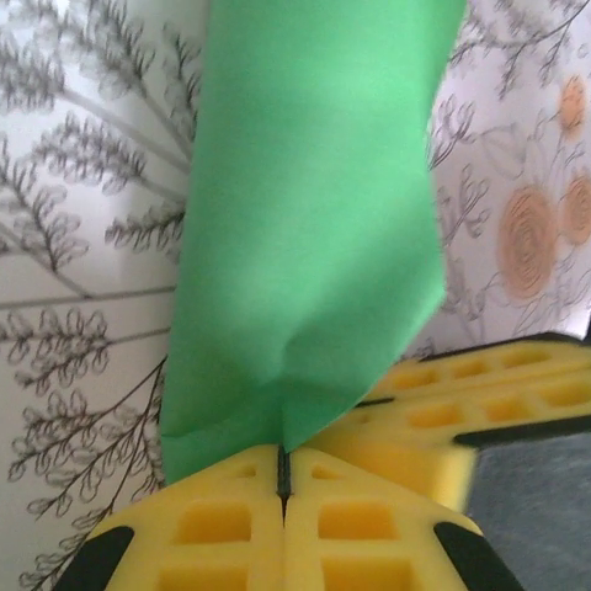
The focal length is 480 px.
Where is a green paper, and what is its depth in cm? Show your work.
Pixel: (312, 277)
Edge pixels: (185, 225), (439, 255)
Size in pixels = √((439 − 185)² + (255 − 225)²) = 256 px
Real size ≈ 4.6 cm
Depth = focal length × real size / size in pixels = 480 × 4.6 / 256 = 8.6 cm
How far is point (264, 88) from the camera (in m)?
0.07
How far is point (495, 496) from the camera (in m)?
0.08
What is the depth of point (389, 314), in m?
0.09
